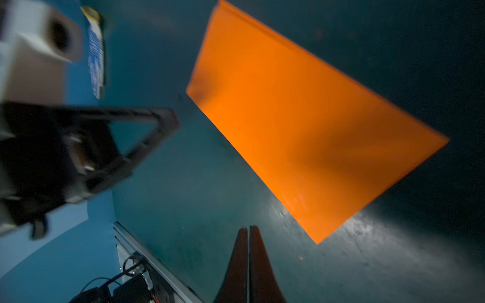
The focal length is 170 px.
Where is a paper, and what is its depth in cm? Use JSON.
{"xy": [301, 125], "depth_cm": 13.1}
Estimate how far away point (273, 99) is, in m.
0.143
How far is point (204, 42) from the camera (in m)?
0.190
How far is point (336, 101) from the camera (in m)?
0.114
